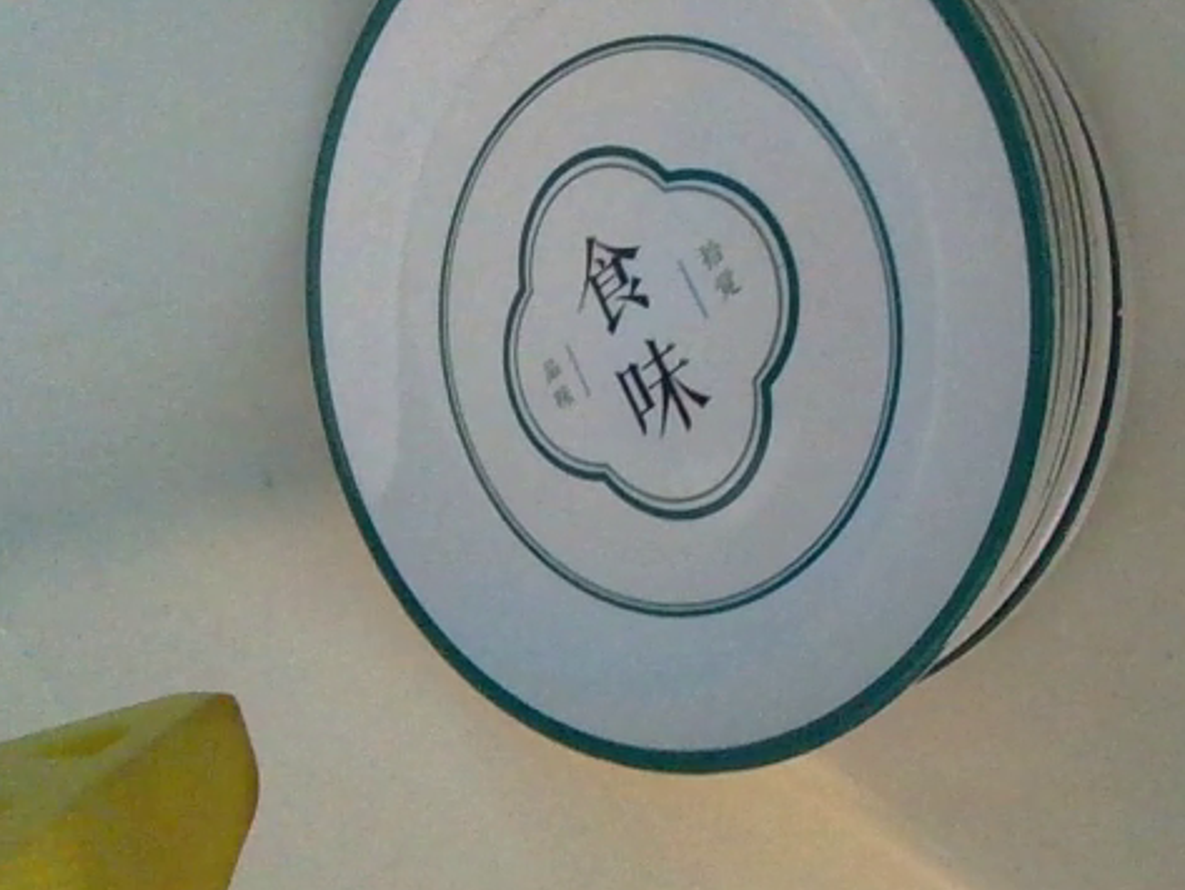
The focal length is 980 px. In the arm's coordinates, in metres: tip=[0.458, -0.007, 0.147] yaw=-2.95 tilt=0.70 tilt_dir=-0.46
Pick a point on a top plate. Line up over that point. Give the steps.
Top plate: at (682, 274)
Where the gripper would land: (1027, 554)
Error right in the picture ≈ -0.066 m
Error up in the picture ≈ 0.048 m
Picture right, in the arm's axes = (cos(yaw), sin(yaw)) = (cos(-2.95), sin(-2.95)) = (-0.982, -0.190)
Picture up, in the arm's axes = (-sin(yaw), cos(yaw)) = (0.190, -0.982)
Move = error right × picture right + error up × picture up = -0.066 × (-0.982, -0.190) + 0.048 × (0.190, -0.982) = (0.074, -0.035) m
Target = tip + move = (0.458, -0.007) + (0.074, -0.035) = (0.532, -0.042) m
Length of the move = √(0.074² + (-0.035)²) = 0.082 m
Lined up before moving (within 0.02 m)? 0.082 ≥ 0.02, so no
